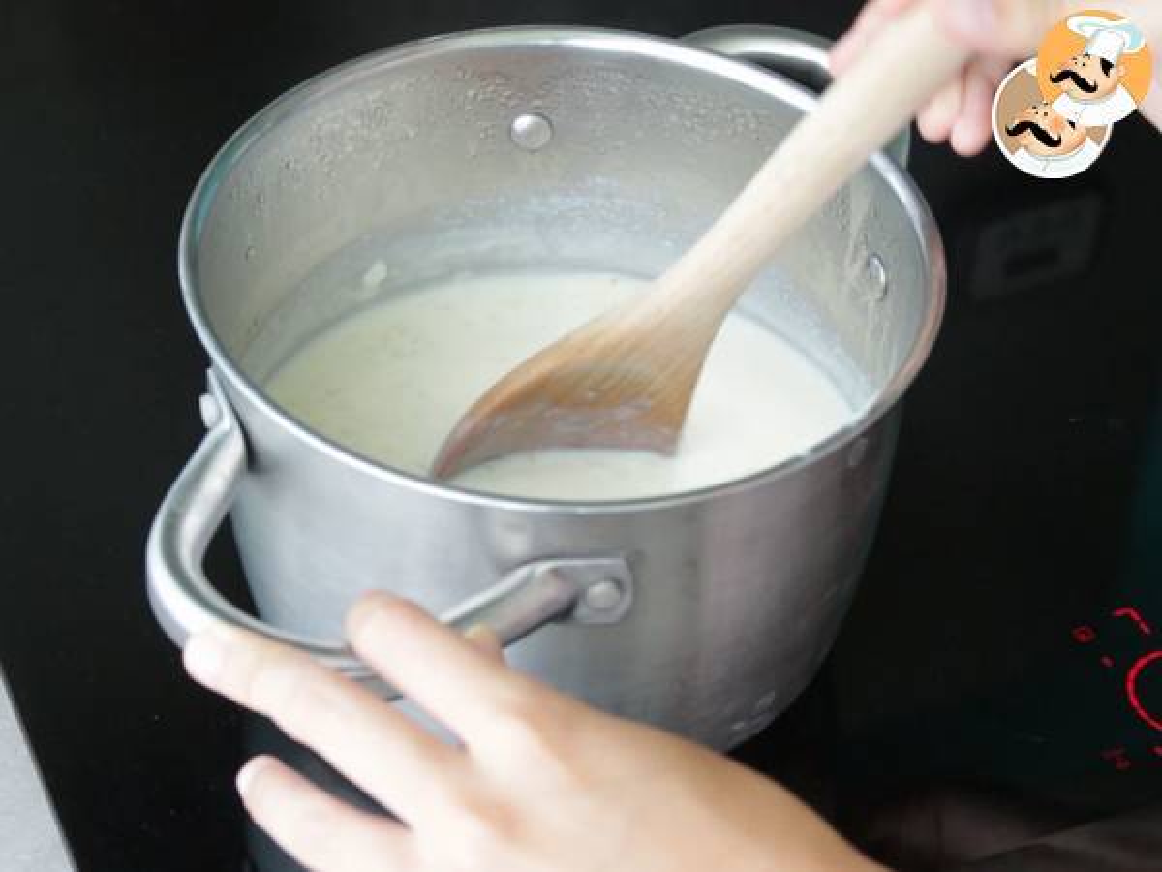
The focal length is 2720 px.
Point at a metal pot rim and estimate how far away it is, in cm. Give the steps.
Position in the image: (545, 39)
Edge pixels: (184, 214), (940, 289)
Size in the image = sqrt((940 - 184)^2 + (289 - 214)^2) = 760 px
Real size: about 20.2 cm
Distance from the camera = focal length * real size / size in the image = 2720 * 20.2 / 760 = 72.3 cm
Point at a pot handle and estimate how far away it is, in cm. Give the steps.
Position in the image: (208, 607)
Edge pixels: (150, 529), (622, 615)
Size in the image = sqrt((622 - 150)^2 + (615 - 529)^2) = 480 px
Real size: about 11.1 cm
Distance from the camera = focal length * real size / size in the image = 2720 * 11.1 / 480 = 62.9 cm
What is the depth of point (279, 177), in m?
0.754
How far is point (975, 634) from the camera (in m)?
0.753
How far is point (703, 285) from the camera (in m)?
0.716
